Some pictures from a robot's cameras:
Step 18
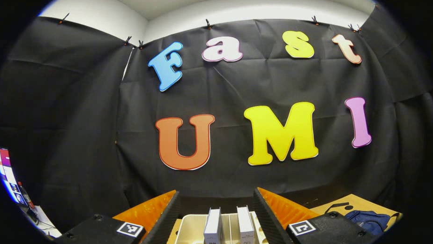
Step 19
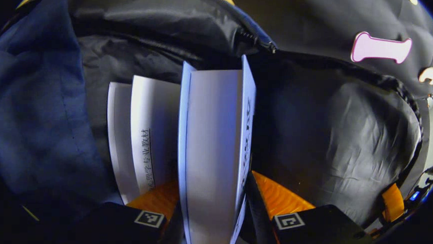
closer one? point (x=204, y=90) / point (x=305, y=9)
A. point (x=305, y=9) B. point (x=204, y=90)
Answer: B
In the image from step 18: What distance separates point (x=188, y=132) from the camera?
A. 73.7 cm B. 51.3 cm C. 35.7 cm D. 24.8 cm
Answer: A
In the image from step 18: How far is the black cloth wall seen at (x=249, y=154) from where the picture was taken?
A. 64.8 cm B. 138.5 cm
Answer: A
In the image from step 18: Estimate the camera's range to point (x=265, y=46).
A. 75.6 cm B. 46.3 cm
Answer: A
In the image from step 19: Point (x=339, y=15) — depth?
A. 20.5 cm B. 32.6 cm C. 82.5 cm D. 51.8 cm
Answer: A
